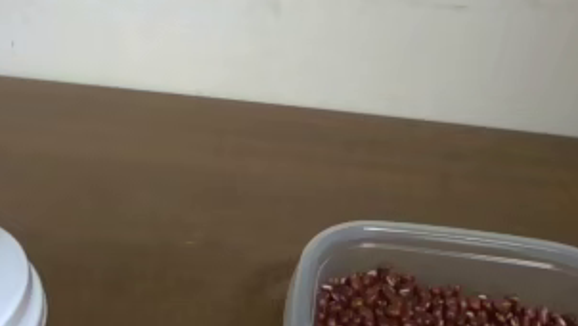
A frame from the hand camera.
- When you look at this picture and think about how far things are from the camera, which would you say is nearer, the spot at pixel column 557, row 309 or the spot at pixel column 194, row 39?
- the spot at pixel column 557, row 309
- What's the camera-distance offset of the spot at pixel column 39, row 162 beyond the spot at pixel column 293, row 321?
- about 24.4 cm
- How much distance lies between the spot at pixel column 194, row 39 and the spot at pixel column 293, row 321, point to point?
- about 41.4 cm
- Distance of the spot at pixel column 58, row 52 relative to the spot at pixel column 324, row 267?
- about 44.9 cm
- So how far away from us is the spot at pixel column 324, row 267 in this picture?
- about 29.6 cm
